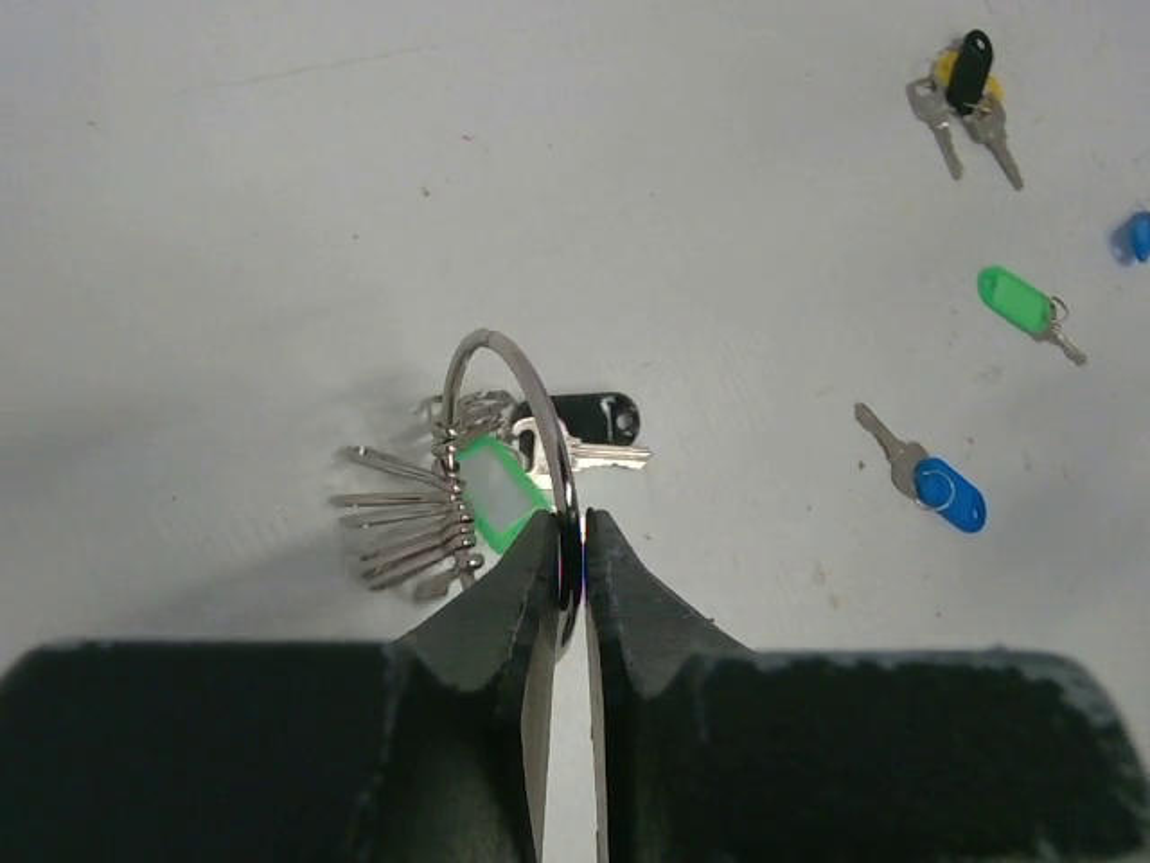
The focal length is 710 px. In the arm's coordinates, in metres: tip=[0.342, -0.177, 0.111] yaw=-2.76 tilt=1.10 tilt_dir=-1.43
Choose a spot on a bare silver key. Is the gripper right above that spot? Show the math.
Bare silver key: pixel (928, 103)
Spot straight below the gripper: (464, 537)
Error right in the picture ≈ 0.228 m
Error up in the picture ≈ 0.218 m
Picture right, in the arm's axes = (cos(yaw), sin(yaw)) = (cos(-2.76), sin(-2.76)) = (-0.928, -0.372)
Picture up, in the arm's axes = (-sin(yaw), cos(yaw)) = (0.372, -0.928)
Move = error right × picture right + error up × picture up = 0.228 × (-0.928, -0.372) + 0.218 × (0.372, -0.928) = (-0.130, -0.287) m
Goal = tip + move = (0.342, -0.177) + (-0.130, -0.287) = (0.212, -0.464) m
Length of the move = √((-0.130)² + (-0.287)²) = 0.315 m
Lined up (within 0.02 m)? 0.315 ≥ 0.02, so no
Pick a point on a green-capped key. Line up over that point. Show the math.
Green-capped key: pixel (1003, 292)
Spot straight below the gripper: (464, 537)
Error right in the picture ≈ 0.272 m
Error up in the picture ≈ 0.127 m
Picture right, in the arm's axes = (cos(yaw), sin(yaw)) = (cos(-2.76), sin(-2.76)) = (-0.928, -0.372)
Picture up, in the arm's axes = (-sin(yaw), cos(yaw)) = (0.372, -0.928)
Move = error right × picture right + error up × picture up = 0.272 × (-0.928, -0.372) + 0.127 × (0.372, -0.928) = (-0.205, -0.219) m
Goal = tip + move = (0.342, -0.177) + (-0.205, -0.219) = (0.137, -0.396) m
Length of the move = √((-0.205)² + (-0.219)²) = 0.300 m
Lined up already (within 0.02 m)? 0.300 ≥ 0.02, so no
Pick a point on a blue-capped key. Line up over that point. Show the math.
Blue-capped key: pixel (947, 495)
Spot straight below the gripper: (464, 537)
Error right in the picture ≈ 0.220 m
Error up in the picture ≈ 0.022 m
Picture right, in the arm's axes = (cos(yaw), sin(yaw)) = (cos(-2.76), sin(-2.76)) = (-0.928, -0.372)
Picture up, in the arm's axes = (-sin(yaw), cos(yaw)) = (0.372, -0.928)
Move = error right × picture right + error up × picture up = 0.220 × (-0.928, -0.372) + 0.022 × (0.372, -0.928) = (-0.196, -0.102) m
Goal = tip + move = (0.342, -0.177) + (-0.196, -0.102) = (0.146, -0.279) m
Length of the move = √((-0.196)² + (-0.102)²) = 0.221 m
Lined up already (within 0.02 m)? 0.221 ≥ 0.02, so no
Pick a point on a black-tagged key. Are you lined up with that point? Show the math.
Black-tagged key: pixel (976, 54)
Spot straight below the gripper: (464, 537)
Error right in the picture ≈ 0.255 m
Error up in the picture ≈ 0.248 m
Picture right, in the arm's axes = (cos(yaw), sin(yaw)) = (cos(-2.76), sin(-2.76)) = (-0.928, -0.372)
Picture up, in the arm's axes = (-sin(yaw), cos(yaw)) = (0.372, -0.928)
Move = error right × picture right + error up × picture up = 0.255 × (-0.928, -0.372) + 0.248 × (0.372, -0.928) = (-0.144, -0.325) m
Goal = tip + move = (0.342, -0.177) + (-0.144, -0.325) = (0.198, -0.502) m
Length of the move = √((-0.144)² + (-0.325)²) = 0.355 m
Lined up (within 0.02 m)? 0.355 ≥ 0.02, so no
